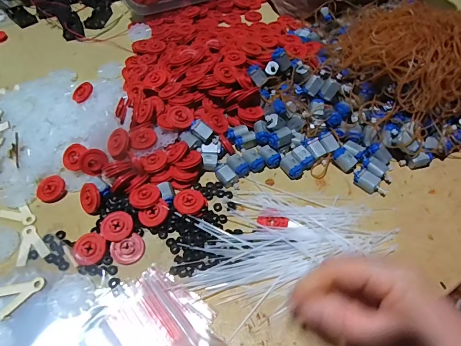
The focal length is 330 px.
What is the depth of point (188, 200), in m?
0.36
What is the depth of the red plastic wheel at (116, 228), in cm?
34.5
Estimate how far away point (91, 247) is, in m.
0.33
